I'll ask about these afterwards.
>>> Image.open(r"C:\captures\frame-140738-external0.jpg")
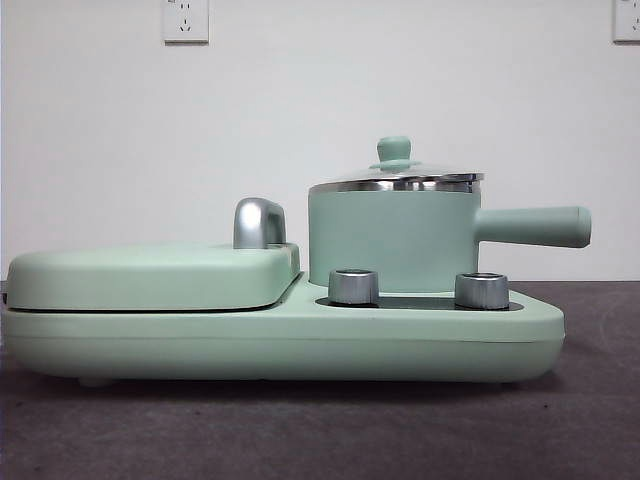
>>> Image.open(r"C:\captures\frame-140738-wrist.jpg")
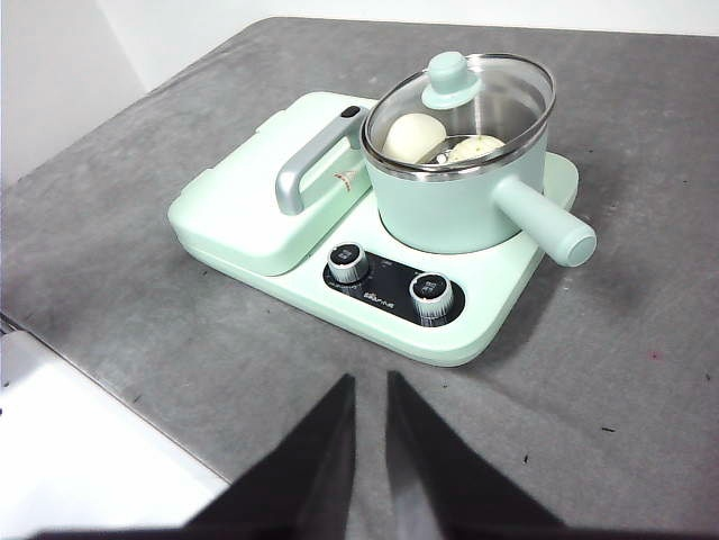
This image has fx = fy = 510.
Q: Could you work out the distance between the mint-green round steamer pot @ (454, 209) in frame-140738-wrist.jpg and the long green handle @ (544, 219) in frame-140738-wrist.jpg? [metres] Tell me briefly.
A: Around 0.073 meters, point to point.
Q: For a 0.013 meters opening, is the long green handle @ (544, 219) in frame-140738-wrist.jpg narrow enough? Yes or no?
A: no
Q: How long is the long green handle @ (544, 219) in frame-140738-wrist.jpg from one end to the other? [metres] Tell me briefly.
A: Maybe 0.087 meters.
